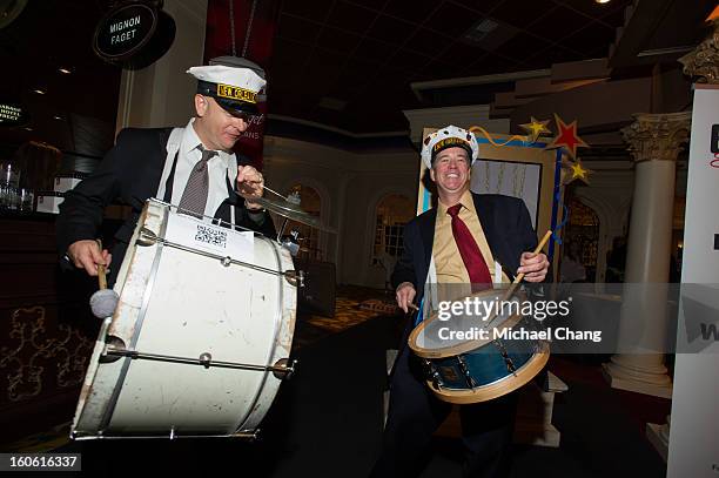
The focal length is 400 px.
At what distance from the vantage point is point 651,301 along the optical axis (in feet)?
15.4

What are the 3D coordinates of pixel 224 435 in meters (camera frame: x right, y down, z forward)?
(-0.44, 0.64, 1.29)

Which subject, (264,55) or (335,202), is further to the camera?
(335,202)

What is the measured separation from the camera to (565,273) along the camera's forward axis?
22.7 ft

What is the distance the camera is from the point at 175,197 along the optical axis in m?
1.47

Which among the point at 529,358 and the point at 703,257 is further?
the point at 703,257

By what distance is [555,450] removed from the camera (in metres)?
2.89

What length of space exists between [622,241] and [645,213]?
450 cm

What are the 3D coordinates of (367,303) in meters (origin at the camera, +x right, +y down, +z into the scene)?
(0.17, 1.42, 8.72)

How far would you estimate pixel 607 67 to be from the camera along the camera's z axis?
490cm

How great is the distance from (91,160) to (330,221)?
23.1ft

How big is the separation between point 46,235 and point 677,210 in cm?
1342

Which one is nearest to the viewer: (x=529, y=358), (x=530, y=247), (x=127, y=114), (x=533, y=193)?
(x=529, y=358)

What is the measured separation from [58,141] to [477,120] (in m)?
7.12

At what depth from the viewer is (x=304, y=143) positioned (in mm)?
11578

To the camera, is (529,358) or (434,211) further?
(434,211)

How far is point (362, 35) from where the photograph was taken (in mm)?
6125

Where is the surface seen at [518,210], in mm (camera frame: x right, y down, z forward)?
(765, -136, 1906)

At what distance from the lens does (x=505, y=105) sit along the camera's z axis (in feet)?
22.5

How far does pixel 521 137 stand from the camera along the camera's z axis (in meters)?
3.31

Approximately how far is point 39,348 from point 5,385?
24 centimetres

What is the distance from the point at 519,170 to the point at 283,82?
6.57m

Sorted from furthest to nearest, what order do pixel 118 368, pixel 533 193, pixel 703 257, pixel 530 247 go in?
pixel 533 193, pixel 703 257, pixel 530 247, pixel 118 368
